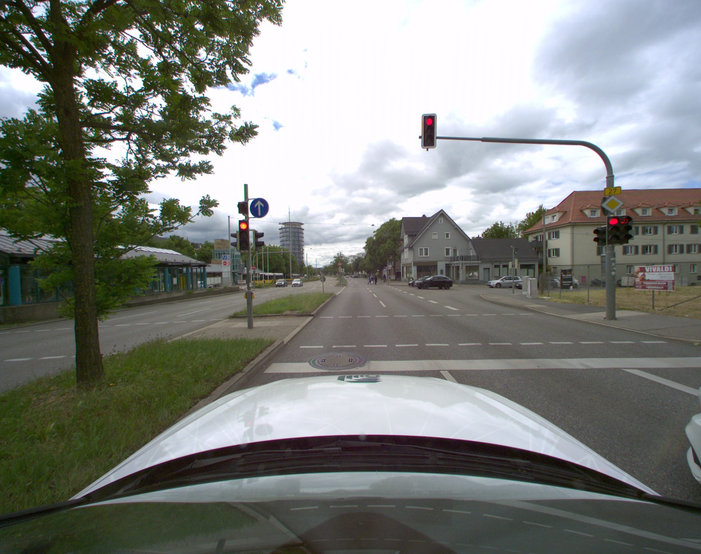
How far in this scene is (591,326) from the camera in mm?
7607

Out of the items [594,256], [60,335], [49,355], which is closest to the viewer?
[49,355]

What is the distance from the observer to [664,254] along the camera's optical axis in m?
39.5

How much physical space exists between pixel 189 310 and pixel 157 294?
884 cm

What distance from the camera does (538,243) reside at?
4402 centimetres

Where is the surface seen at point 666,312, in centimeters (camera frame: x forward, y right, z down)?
(859, 1018, 118)

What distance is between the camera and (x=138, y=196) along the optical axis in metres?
3.32

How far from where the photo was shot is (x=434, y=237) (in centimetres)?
4364

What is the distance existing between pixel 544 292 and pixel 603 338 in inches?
489

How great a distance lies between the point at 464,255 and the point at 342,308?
32018mm

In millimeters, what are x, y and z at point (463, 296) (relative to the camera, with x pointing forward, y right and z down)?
(18619, 7693, 1476)

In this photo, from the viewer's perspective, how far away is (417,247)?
43.6 metres

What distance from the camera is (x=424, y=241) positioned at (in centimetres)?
4358

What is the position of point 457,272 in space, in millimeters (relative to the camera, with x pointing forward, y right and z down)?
(42214, 16395, -428)

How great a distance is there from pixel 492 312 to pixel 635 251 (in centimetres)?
4698

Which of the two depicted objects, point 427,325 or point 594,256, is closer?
point 427,325

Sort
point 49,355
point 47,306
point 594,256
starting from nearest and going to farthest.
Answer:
point 49,355
point 47,306
point 594,256

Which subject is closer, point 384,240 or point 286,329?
point 286,329

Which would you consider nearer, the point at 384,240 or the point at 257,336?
the point at 257,336

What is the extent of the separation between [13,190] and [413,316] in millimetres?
9273

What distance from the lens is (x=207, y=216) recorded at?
392cm

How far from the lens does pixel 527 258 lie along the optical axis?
39.4 metres

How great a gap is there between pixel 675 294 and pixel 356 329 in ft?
51.7
